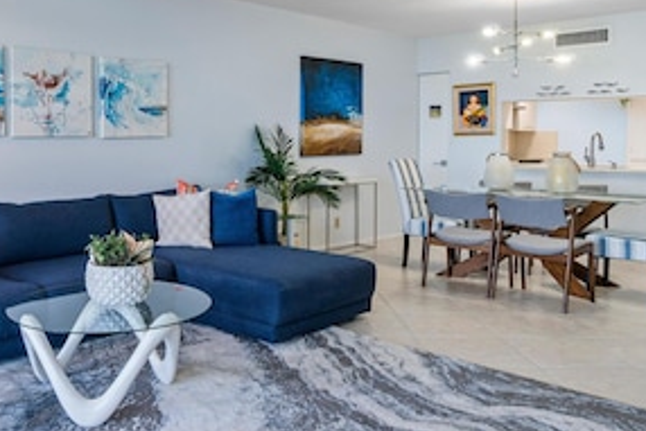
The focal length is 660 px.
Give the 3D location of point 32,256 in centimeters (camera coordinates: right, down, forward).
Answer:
(-186, 26, 401)

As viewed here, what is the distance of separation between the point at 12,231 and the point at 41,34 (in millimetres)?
1446

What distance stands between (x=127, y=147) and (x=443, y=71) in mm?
4329

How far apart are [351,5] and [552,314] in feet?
10.5

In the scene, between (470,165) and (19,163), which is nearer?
(19,163)

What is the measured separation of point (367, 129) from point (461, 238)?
228 cm

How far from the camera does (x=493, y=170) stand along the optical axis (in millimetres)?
6009

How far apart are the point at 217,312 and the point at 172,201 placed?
1035mm

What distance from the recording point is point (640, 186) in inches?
275

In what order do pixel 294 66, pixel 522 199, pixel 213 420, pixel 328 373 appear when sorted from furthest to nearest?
1. pixel 294 66
2. pixel 522 199
3. pixel 328 373
4. pixel 213 420

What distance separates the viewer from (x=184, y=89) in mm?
5421

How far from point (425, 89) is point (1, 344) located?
20.1 feet

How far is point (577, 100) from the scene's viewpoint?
7496 millimetres

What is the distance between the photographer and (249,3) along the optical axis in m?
5.93

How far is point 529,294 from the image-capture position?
5.52m

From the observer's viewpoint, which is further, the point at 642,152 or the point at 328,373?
the point at 642,152

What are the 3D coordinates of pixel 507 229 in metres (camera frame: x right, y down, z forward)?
(1.47, 0.08, 5.73)

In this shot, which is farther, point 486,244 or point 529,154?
point 529,154

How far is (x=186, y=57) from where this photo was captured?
213 inches

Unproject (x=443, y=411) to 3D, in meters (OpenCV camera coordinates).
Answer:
(0.51, 0.85, 3.10)

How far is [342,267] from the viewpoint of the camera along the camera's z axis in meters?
4.31

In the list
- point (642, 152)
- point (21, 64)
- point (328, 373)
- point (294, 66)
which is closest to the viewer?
point (328, 373)

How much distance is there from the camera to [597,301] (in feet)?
17.5
